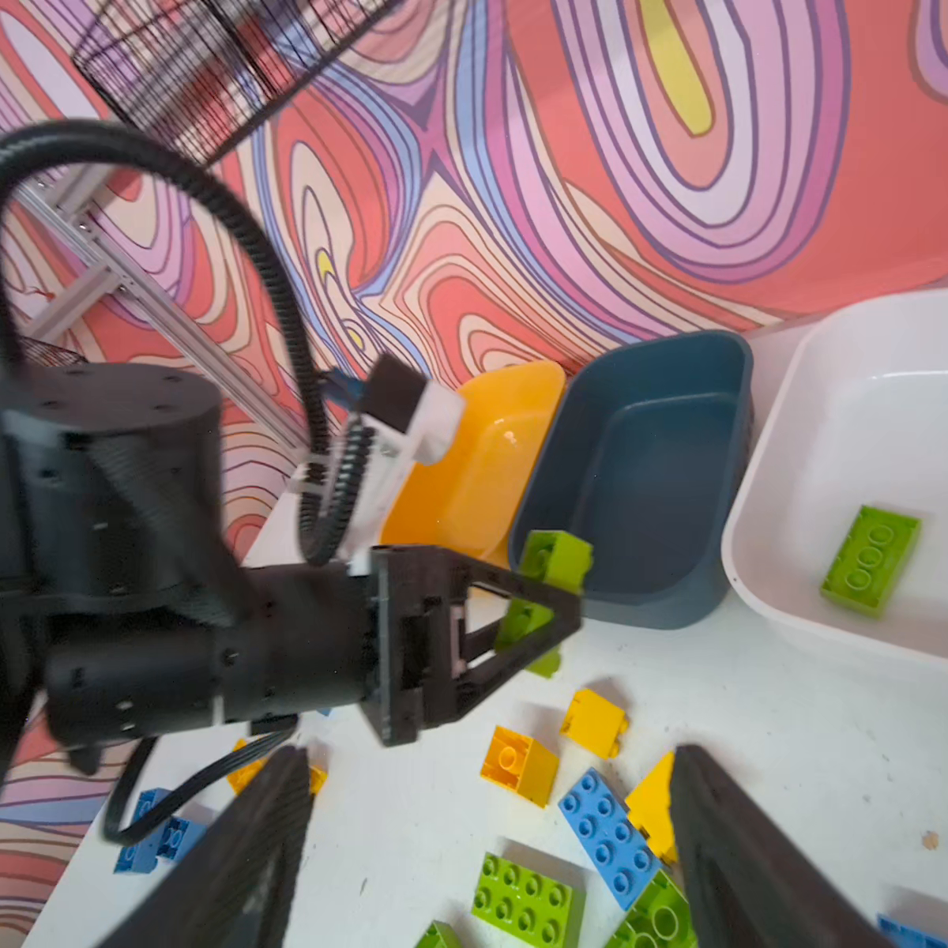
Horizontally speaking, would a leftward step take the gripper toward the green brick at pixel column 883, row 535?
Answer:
No.
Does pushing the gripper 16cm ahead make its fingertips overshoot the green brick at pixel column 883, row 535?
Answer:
No.
